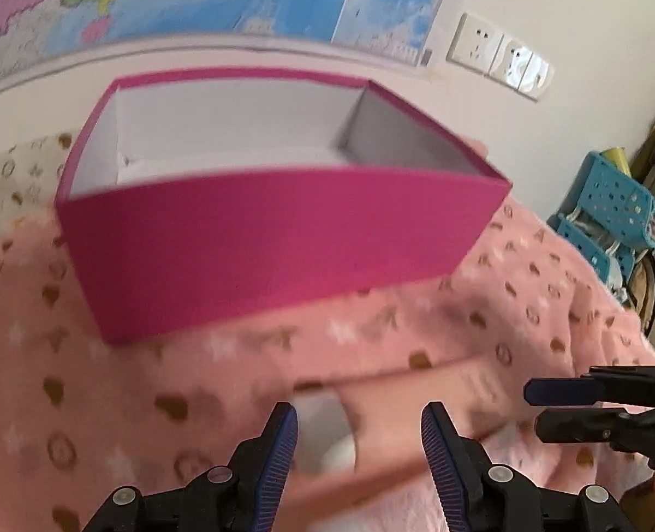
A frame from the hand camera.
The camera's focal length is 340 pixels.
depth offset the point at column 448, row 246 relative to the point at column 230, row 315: 5.2cm
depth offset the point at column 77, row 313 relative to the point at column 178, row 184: 5.1cm
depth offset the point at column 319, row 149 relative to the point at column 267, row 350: 21.6cm
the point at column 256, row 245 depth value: 17.3cm
